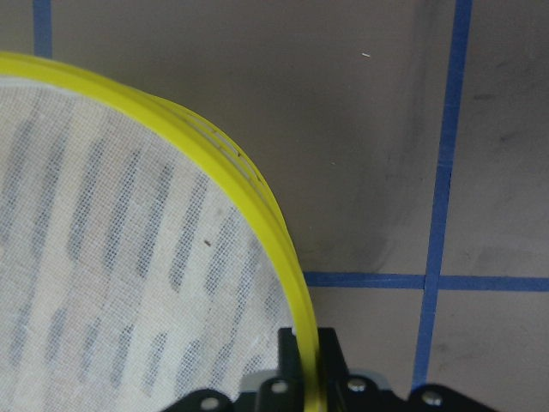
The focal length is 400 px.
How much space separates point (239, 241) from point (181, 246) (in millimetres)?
25

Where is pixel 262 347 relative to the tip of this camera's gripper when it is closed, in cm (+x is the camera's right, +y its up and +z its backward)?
(-1.8, 0.1, -0.2)

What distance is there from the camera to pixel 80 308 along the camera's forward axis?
0.167 meters

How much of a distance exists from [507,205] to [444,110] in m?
0.075

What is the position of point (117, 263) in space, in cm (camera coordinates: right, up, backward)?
(-6.7, -2.5, -16.3)

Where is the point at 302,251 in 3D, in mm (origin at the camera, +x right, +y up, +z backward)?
(14, -31, -253)

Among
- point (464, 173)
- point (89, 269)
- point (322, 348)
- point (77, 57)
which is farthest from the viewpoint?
point (464, 173)

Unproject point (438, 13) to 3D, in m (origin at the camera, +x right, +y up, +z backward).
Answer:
(0.093, 0.112, -0.232)

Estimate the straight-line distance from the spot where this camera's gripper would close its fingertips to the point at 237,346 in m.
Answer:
0.029

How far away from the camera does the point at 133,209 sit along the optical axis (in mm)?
158

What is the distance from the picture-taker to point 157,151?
15.1cm

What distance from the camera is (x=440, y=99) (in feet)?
0.789

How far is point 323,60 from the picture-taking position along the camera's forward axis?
0.233 meters

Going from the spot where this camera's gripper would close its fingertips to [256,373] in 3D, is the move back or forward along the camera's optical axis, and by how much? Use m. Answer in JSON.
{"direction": "back", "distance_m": 0.019}

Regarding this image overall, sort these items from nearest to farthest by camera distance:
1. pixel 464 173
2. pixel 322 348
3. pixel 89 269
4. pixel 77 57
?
pixel 322 348 < pixel 89 269 < pixel 77 57 < pixel 464 173

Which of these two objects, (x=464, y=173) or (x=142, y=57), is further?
(x=464, y=173)

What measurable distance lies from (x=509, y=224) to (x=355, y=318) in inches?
4.61

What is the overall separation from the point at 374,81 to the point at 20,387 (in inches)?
9.30

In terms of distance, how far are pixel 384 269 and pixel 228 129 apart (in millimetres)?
134

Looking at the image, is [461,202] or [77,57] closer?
[77,57]

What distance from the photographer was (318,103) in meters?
0.237

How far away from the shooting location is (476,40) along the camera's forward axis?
236 millimetres

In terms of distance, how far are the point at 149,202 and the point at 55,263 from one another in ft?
0.156

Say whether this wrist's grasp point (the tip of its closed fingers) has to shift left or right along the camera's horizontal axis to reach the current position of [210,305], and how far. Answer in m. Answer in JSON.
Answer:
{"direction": "left", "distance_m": 0.039}

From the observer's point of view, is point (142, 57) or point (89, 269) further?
point (142, 57)

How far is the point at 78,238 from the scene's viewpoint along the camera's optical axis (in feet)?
0.526

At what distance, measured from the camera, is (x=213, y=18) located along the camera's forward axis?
0.226 m
